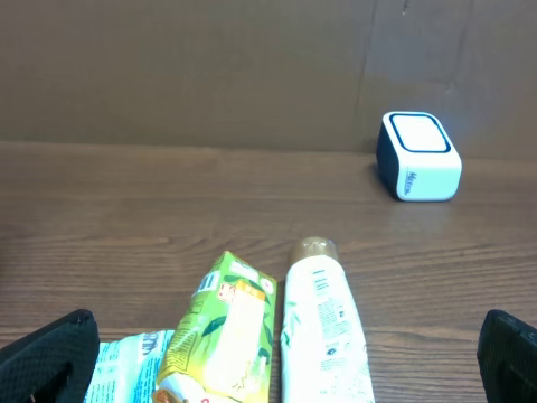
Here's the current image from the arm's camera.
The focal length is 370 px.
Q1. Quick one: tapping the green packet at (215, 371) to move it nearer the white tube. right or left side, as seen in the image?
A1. left

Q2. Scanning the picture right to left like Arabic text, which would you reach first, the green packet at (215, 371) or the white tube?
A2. the white tube

